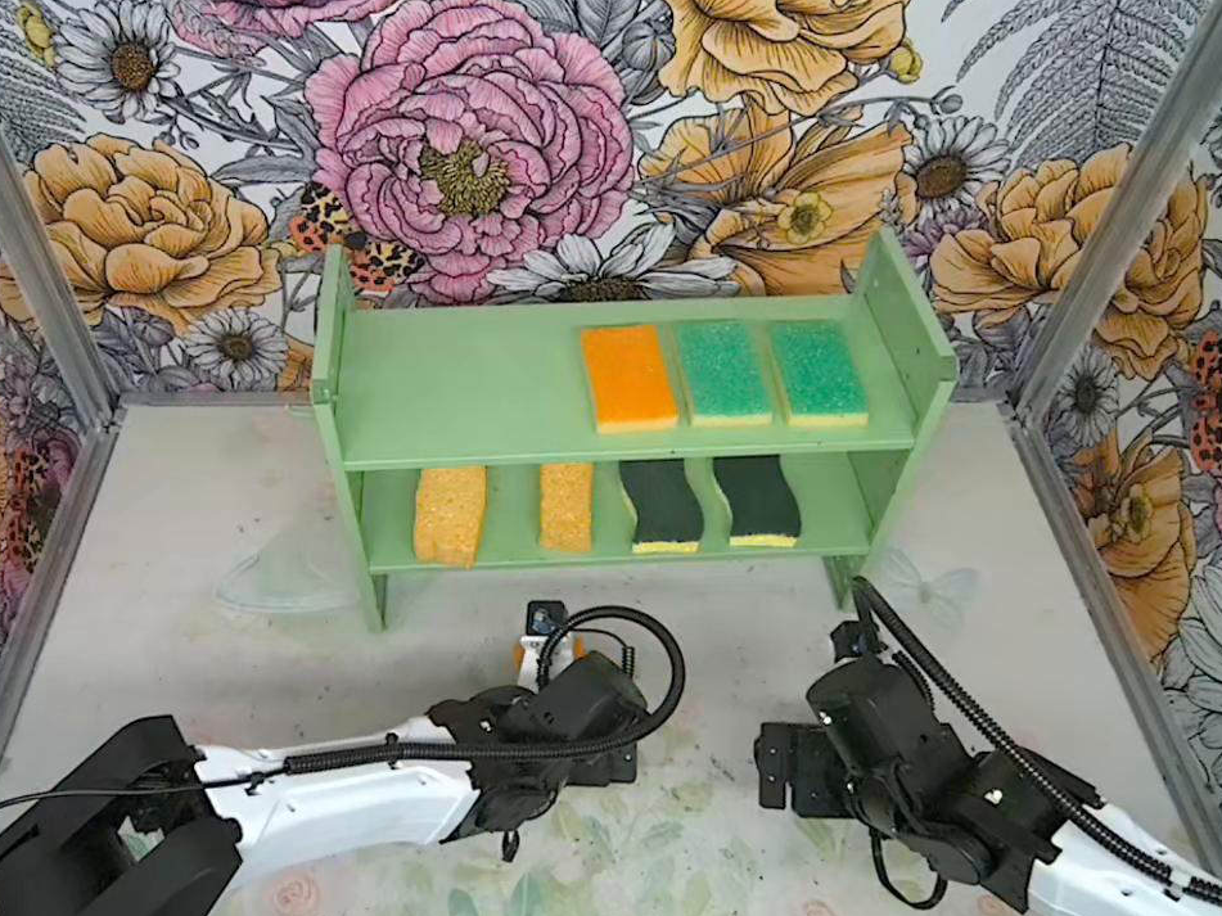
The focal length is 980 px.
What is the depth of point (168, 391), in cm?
129.2
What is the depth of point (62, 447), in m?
1.21
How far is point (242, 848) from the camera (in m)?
0.47
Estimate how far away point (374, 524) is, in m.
0.95
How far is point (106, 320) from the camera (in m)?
1.20
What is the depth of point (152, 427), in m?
1.24
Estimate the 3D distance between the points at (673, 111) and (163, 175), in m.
0.55
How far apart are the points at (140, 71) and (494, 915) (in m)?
0.86
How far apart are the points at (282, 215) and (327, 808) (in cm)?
76.0
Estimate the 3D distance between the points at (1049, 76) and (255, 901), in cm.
109.0
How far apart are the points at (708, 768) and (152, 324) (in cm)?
84.0
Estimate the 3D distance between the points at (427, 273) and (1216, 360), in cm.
82.7
